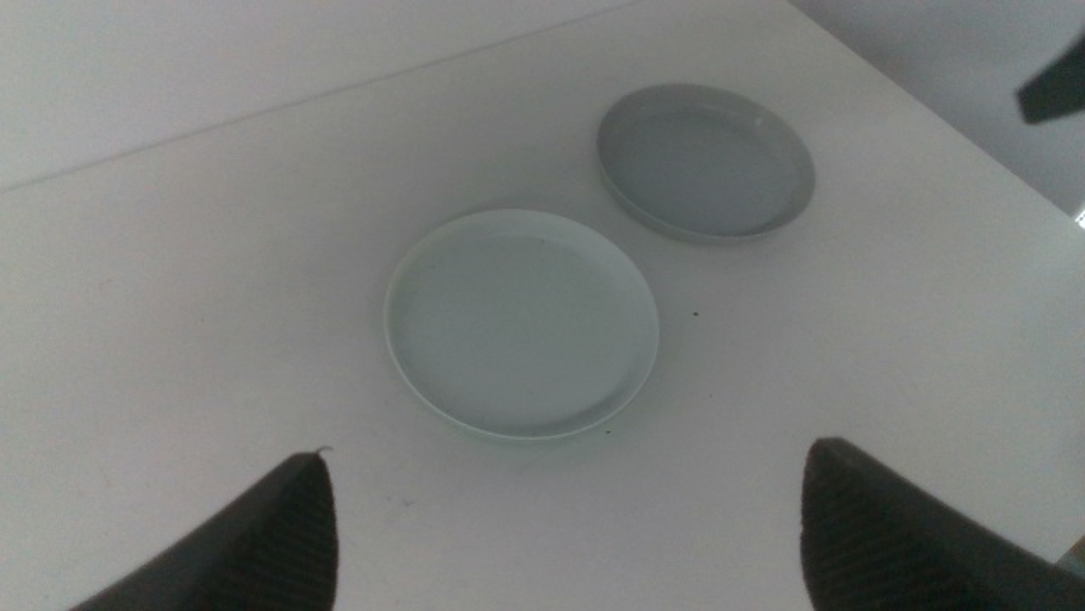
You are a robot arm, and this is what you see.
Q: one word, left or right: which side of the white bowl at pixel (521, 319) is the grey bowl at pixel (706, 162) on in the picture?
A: right
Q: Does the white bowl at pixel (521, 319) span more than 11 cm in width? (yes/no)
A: yes
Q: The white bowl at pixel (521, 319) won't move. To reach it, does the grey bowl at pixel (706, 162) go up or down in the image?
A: down
